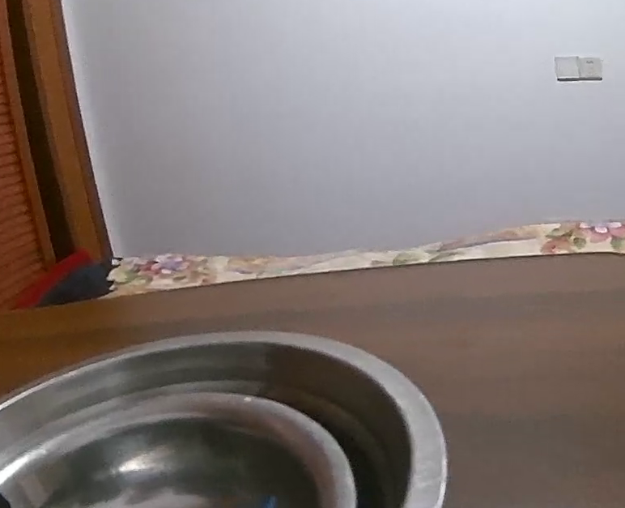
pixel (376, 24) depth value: 207.2 cm
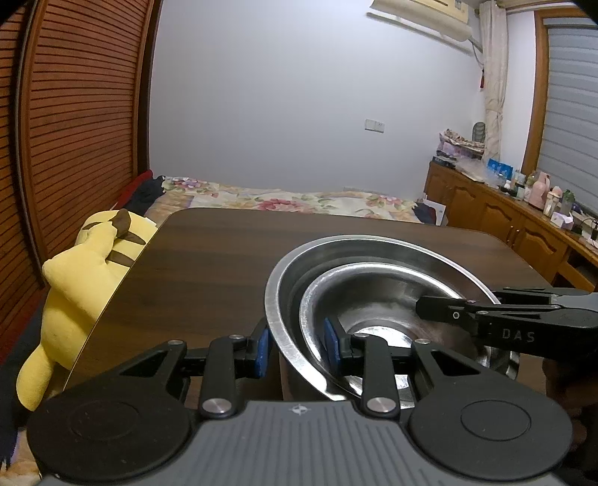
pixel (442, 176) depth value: 204.8 cm
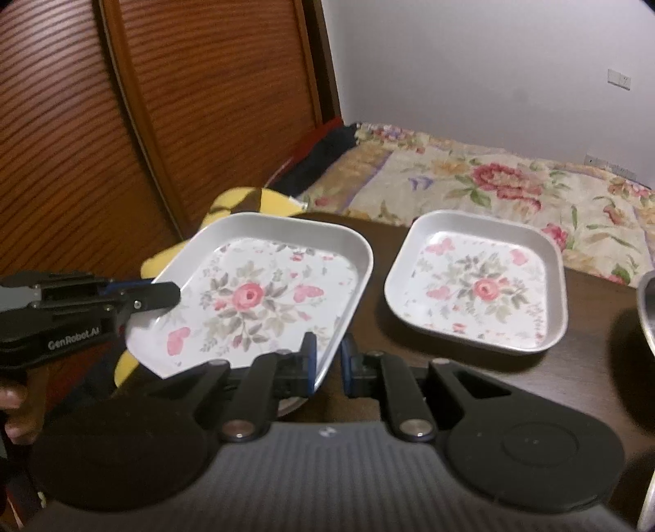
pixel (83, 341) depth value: 11.6 cm
